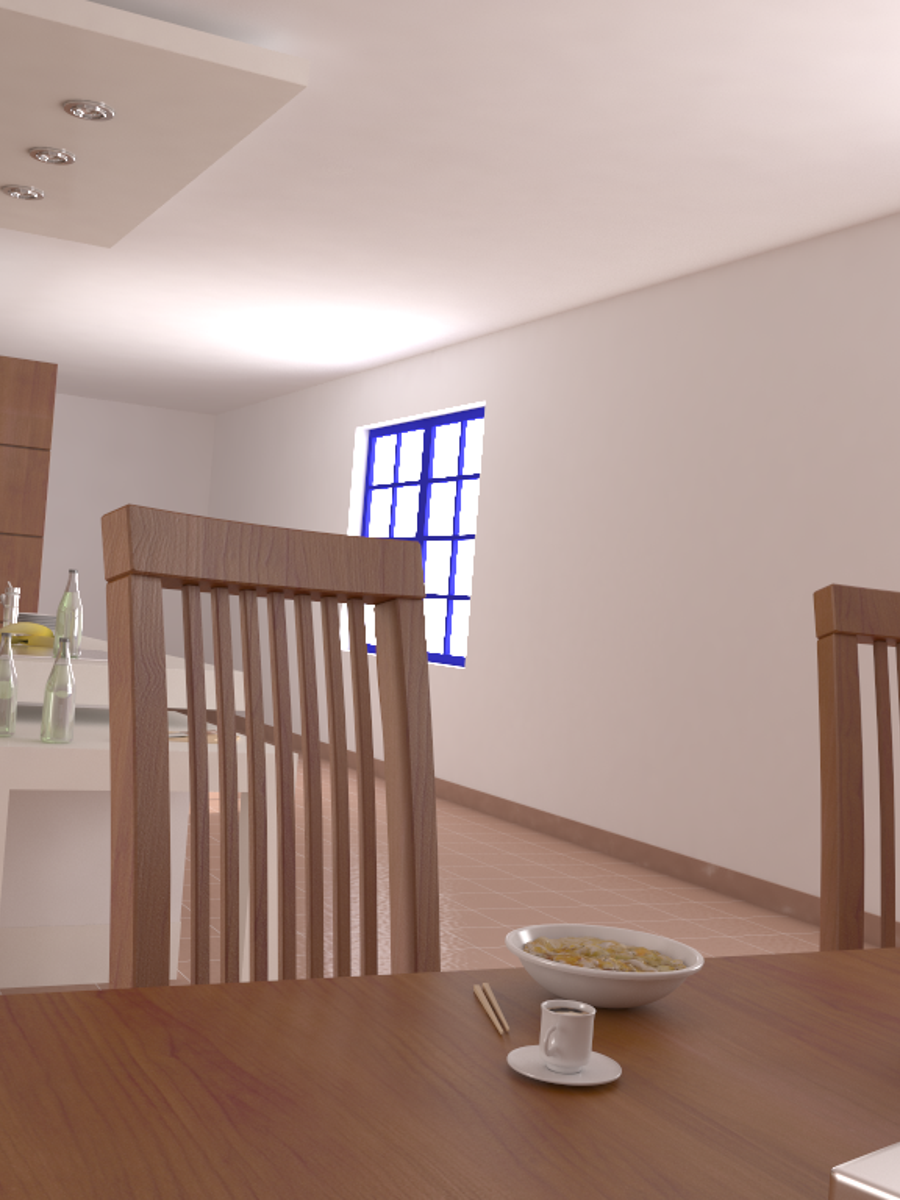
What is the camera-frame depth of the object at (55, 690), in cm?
305.4
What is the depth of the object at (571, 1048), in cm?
79.1
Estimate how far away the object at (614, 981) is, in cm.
95.3
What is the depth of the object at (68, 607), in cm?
366.3
